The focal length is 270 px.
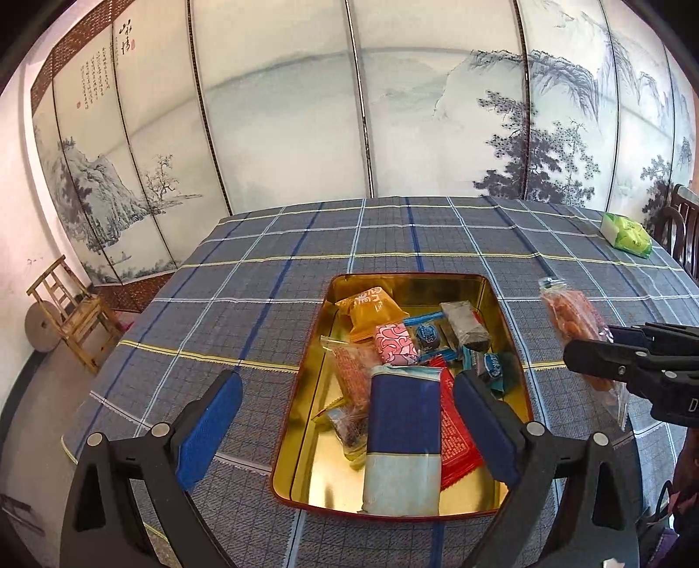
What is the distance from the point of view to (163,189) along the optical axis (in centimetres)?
85.7

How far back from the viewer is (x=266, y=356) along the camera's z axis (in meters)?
0.287

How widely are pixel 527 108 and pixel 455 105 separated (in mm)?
234

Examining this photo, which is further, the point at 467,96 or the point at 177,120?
the point at 177,120

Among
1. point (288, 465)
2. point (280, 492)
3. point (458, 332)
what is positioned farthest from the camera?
point (458, 332)

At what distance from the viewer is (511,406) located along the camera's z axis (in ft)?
0.600

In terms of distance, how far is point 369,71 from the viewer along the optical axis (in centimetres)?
53.9

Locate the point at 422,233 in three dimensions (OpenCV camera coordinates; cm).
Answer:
(13.6, -11.6, 46.5)

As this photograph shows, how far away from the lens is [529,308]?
0.288 metres

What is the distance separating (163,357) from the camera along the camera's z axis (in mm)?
297

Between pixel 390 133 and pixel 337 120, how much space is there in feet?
0.505

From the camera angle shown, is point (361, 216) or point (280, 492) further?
point (361, 216)

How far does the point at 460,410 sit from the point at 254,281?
374 mm

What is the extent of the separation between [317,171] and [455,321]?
0.674m

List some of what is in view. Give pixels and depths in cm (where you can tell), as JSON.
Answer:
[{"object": "dark chair", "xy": [682, 231]}, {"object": "green-and-white packet", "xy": [627, 233]}, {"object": "small wooden chair", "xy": [72, 310]}, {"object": "gold-lined tin tray", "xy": [306, 393], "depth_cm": 21.7}, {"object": "blue-and-white pack", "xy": [404, 433], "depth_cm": 16.5}, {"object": "painted folding screen", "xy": [306, 109], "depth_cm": 62.7}]

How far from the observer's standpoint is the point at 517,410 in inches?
6.66

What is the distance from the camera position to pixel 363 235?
48.4 centimetres

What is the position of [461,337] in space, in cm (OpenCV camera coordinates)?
(10.7, 3.8, 23.7)
